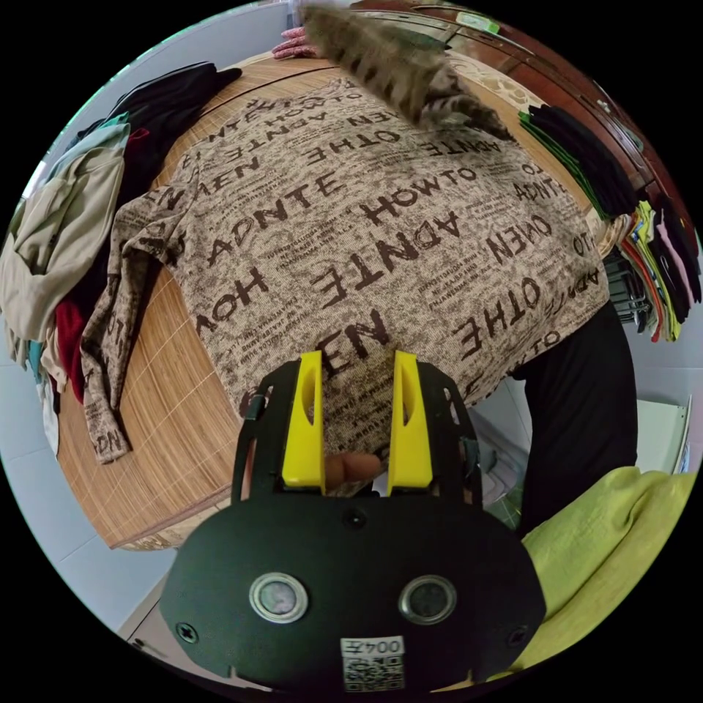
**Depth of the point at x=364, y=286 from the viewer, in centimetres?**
around 26.2 cm

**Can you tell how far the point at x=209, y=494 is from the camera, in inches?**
around 10.3 in

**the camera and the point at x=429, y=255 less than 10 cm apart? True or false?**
false

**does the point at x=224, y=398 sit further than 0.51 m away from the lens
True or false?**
false

